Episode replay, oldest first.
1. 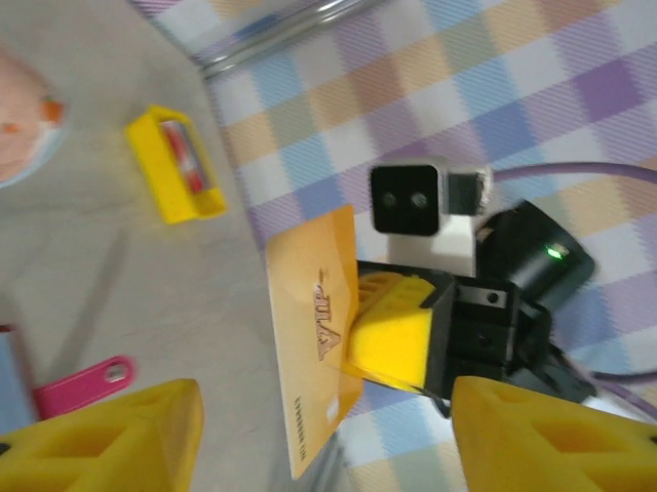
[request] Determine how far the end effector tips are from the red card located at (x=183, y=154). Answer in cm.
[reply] Approx. 42.3 cm.
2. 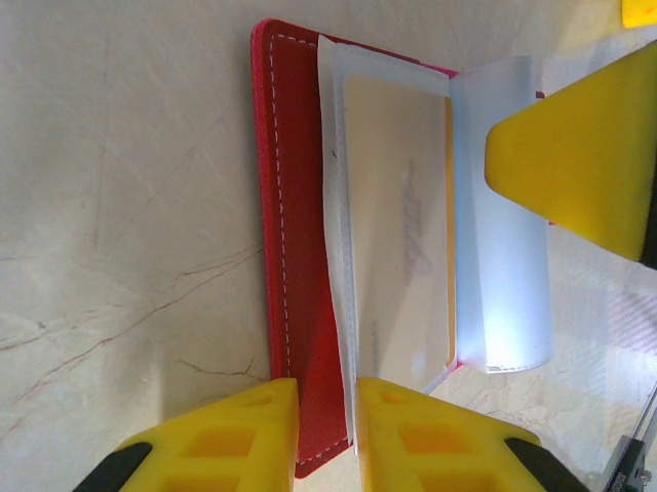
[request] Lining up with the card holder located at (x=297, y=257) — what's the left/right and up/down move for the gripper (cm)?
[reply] Left: 0.6 cm and up: 3.1 cm.
